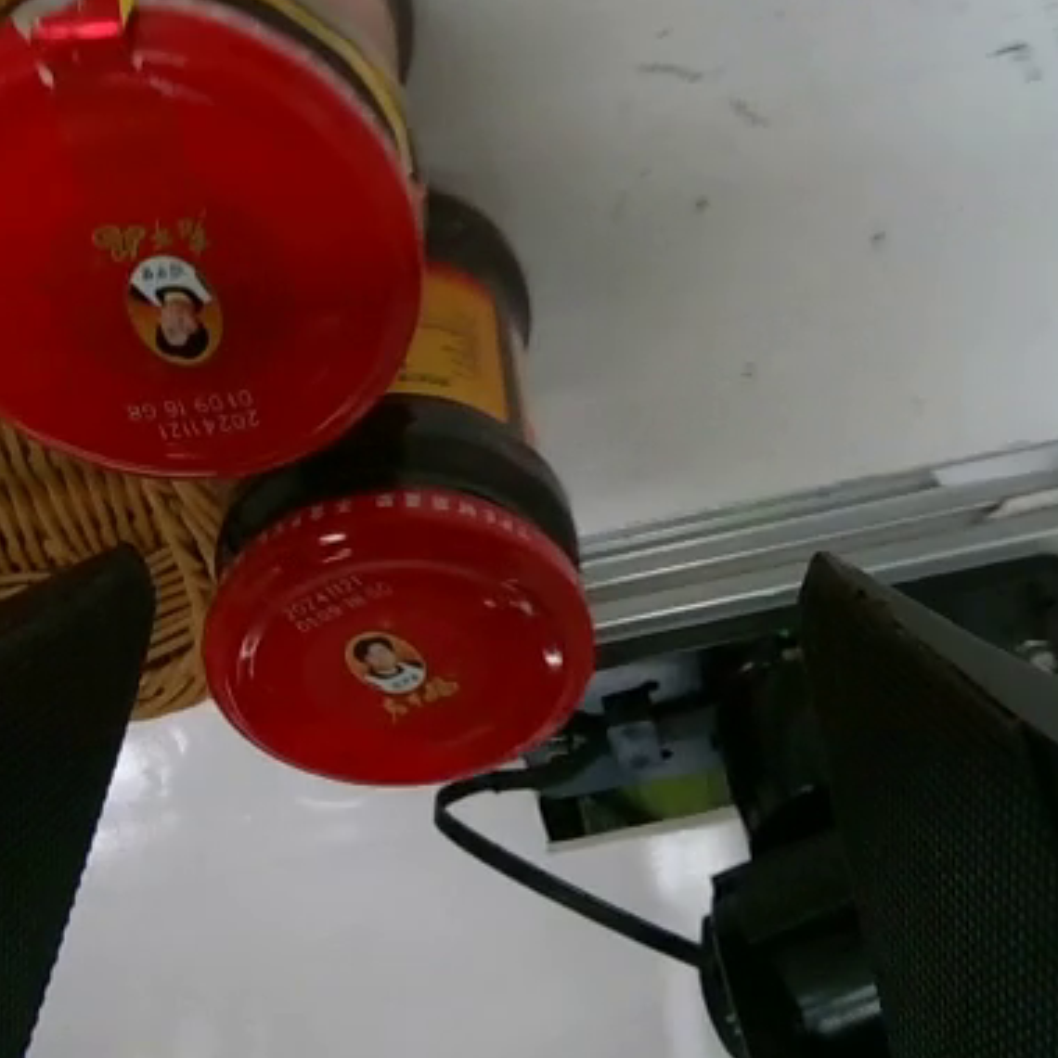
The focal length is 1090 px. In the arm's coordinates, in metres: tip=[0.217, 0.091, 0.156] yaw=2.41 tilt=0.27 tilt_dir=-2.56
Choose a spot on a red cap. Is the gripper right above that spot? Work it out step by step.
Red cap: at (396, 636)
Where the gripper would land: (466, 462)
Gap right in the image ~ -0.013 m
Gap up in the image ~ -0.026 m
Image right, in the arm's axes = (cos(yaw), sin(yaw)) = (cos(2.41), sin(2.41)) = (-0.744, 0.668)
Image up, in the arm's axes = (-sin(yaw), cos(yaw)) = (-0.668, -0.744)
Move = gap right * image right + gap up * image up = -0.013 * (-0.744, 0.668) + (-0.026) * (-0.668, -0.744) = (0.027, 0.011) m
New position = tip + move = (0.217, 0.091) + (0.027, 0.011) = (0.244, 0.102) m
Distance to move = sqrt(0.027**2 + 0.011**2) = 0.029 m
Lined up (within 0.02 m)? 0.029 >= 0.02, so no
